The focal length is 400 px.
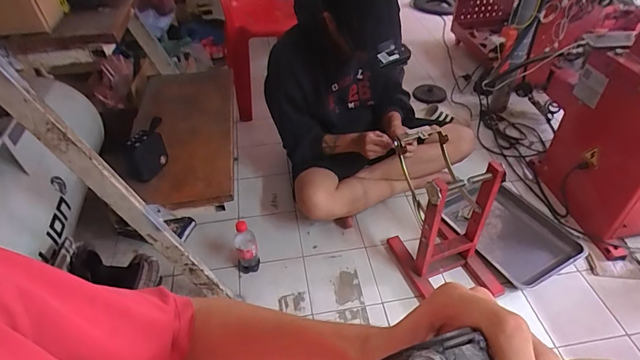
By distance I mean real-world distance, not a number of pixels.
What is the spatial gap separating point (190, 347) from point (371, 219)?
3.469 ft

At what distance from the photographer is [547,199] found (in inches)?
61.46

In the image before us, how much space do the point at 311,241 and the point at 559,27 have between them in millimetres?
1765

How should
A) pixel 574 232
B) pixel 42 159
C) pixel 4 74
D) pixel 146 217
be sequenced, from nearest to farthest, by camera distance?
pixel 4 74
pixel 146 217
pixel 42 159
pixel 574 232

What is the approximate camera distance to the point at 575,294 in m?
1.204

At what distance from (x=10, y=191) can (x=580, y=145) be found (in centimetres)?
184.8

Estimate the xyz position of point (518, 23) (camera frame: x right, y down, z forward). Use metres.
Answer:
(0.952, -0.750, 1.914)

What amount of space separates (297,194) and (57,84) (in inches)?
37.58

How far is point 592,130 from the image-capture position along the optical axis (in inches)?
55.91

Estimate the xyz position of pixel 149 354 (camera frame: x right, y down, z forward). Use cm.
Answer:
(-13.8, 14.1, 32.3)

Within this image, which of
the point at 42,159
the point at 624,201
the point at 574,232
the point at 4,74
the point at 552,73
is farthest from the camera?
the point at 552,73

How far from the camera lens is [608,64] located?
1254 mm

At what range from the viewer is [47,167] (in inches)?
42.73

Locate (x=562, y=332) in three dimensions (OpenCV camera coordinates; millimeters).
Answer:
(673, 422, 1108)

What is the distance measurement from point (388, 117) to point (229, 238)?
0.703 metres

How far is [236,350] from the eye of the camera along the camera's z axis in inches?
12.84

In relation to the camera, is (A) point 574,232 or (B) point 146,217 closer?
(B) point 146,217

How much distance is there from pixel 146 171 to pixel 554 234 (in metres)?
1.347

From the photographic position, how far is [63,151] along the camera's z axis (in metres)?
0.763

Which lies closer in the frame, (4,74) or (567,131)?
(4,74)

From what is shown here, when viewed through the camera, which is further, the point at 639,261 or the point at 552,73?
the point at 552,73

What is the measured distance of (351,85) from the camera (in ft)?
4.744

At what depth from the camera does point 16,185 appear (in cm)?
105.4
